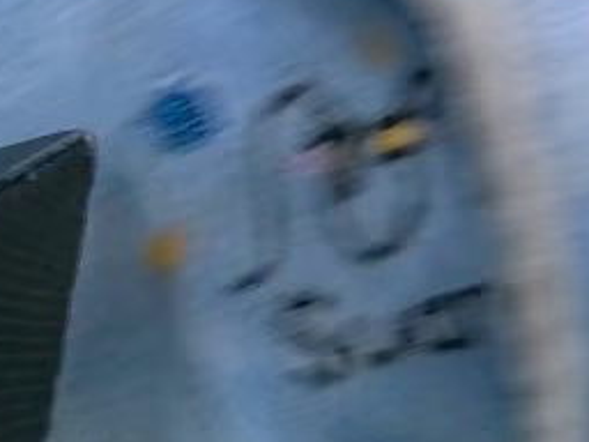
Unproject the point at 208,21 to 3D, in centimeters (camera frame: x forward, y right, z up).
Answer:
(11.0, -1.1, 2.5)

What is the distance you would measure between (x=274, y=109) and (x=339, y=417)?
0.041m

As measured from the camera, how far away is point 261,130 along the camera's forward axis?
113 millimetres

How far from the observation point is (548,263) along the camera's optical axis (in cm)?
10.8

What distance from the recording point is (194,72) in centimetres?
11.1

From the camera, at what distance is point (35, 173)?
0.283ft

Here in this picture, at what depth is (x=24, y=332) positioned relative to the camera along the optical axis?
8.4 centimetres

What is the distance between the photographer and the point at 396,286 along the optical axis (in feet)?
0.393

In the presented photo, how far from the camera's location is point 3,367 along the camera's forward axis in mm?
79

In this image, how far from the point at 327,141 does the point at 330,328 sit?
0.026 meters

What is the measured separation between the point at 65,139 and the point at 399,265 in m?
0.047

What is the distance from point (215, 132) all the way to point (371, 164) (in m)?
0.020

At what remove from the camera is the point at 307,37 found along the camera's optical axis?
0.110 meters

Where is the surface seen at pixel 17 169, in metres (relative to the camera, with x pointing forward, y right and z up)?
(0.084, -0.025, 0.005)

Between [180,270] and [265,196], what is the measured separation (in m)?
0.014

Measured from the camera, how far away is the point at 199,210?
11.7cm

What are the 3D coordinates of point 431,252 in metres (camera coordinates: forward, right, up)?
(0.115, 0.017, -0.004)
